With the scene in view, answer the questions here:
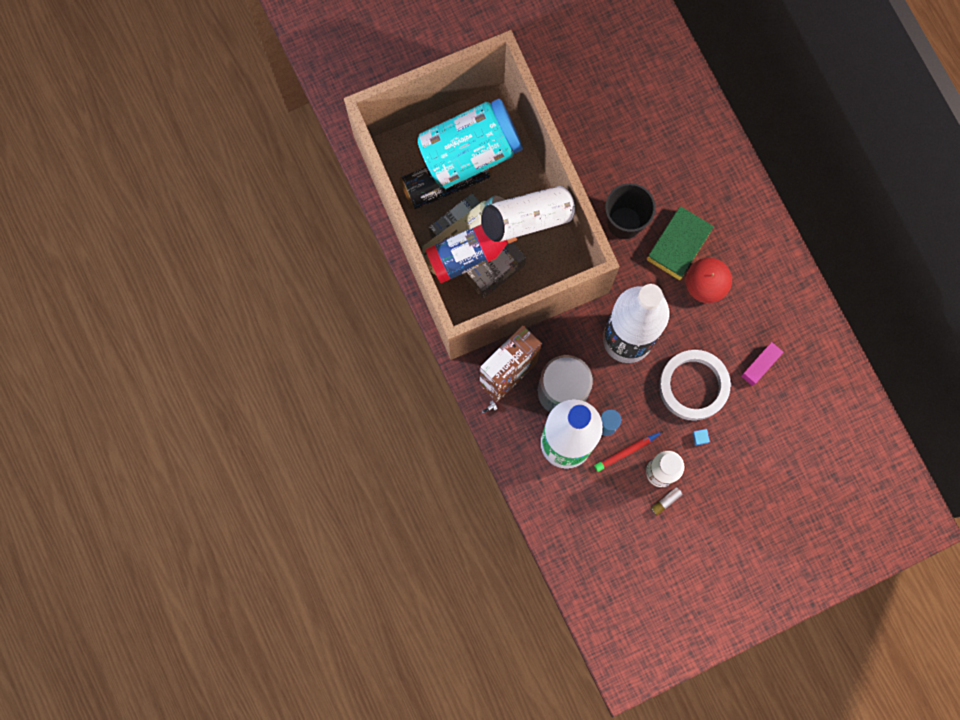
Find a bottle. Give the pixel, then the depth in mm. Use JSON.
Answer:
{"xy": [464, 253], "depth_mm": 2077}

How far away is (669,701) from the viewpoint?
293.0 centimetres

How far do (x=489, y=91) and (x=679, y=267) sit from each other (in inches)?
15.85

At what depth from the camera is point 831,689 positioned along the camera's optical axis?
293.4cm

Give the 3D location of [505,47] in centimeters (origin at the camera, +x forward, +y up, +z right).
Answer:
(213.8, 45.3, 3.7)

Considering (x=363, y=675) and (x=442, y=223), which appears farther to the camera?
(x=363, y=675)

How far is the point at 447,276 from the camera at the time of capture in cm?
209.1

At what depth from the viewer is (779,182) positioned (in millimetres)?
2765

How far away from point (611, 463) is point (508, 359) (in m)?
0.256

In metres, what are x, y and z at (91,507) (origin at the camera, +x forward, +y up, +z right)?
(2.995, -0.299, -0.789)

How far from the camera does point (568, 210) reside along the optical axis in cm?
208.2

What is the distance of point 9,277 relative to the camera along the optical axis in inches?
121.12

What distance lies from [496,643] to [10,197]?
1376 millimetres

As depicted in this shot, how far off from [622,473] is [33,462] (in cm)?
139.5

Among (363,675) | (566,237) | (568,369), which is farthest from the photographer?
(363,675)

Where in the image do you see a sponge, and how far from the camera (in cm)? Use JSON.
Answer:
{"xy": [680, 243], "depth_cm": 221.4}

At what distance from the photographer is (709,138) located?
2269 millimetres

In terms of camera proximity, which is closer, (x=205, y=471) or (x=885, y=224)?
(x=885, y=224)

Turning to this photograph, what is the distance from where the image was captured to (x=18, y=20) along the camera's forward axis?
10.409 ft
